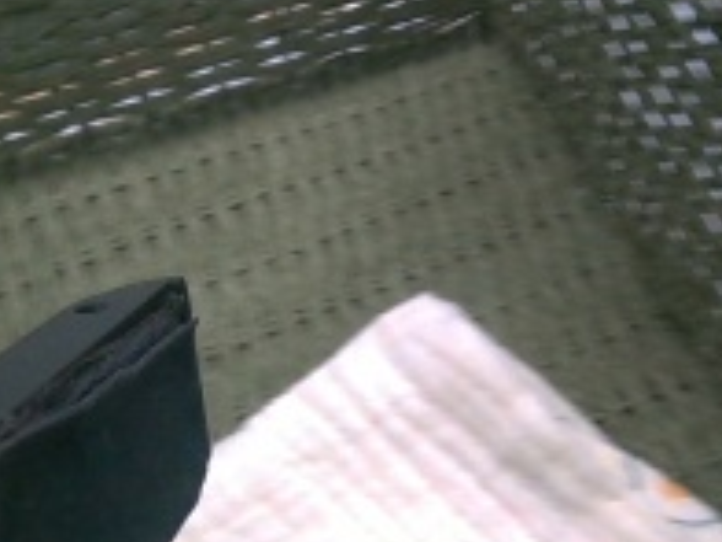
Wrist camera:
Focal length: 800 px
what is distance of the green woven basket at pixel (300, 204) to the camera Answer: About 305 millimetres
Tell me the distance from the viewpoint to the point at (256, 9). Answer: About 315 millimetres
For this image, is the point at (465, 94) less than 200 millimetres away from the camera? Write 1 for yes and 0 for no. Answer: 0
400 millimetres — is the point at (701, 488) closer than that to the camera? Write 1 for yes and 0 for no. Answer: 1
Please report the distance between the lens and the point at (403, 540). Answer: About 211 millimetres
